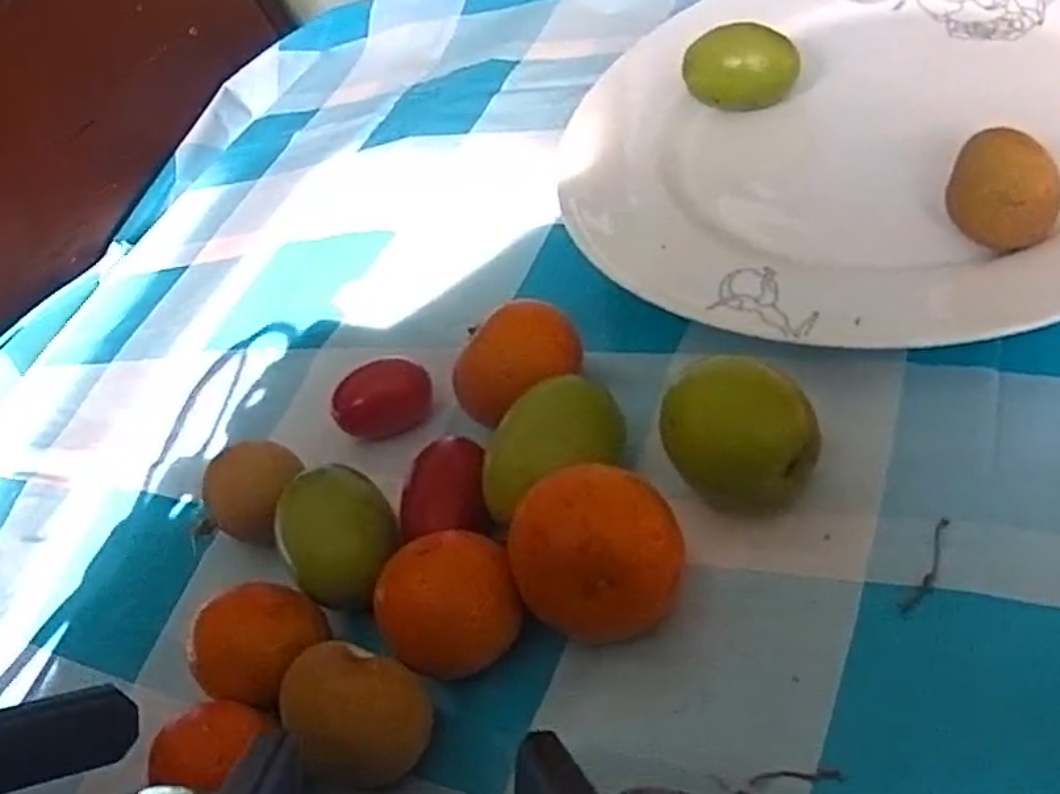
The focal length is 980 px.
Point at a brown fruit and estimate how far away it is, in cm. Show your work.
Position in the image: (358, 715)
Edge pixels: (281, 701), (430, 734)
Apparent size = √((430 - 281)² + (734 - 701)²) = 153 px
Real size ≈ 3.0 cm
Depth = focal length · real size / apparent size = 980 · 3.0 / 153 = 19.2 cm
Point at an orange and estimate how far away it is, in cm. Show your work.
Position in the image: (592, 537)
Edge pixels: (568, 467), (625, 639)
Apparent size = √((625 - 568)² + (639 - 467)²) = 181 px
Real size ≈ 3.4 cm
Depth = focal length · real size / apparent size = 980 · 3.4 / 181 = 18.4 cm
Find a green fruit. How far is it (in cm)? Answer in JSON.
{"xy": [738, 425], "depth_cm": 17.7}
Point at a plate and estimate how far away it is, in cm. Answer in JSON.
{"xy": [804, 222], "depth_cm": 22.8}
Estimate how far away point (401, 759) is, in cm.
18.4
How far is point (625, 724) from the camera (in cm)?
17.7
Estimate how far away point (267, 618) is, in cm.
20.3
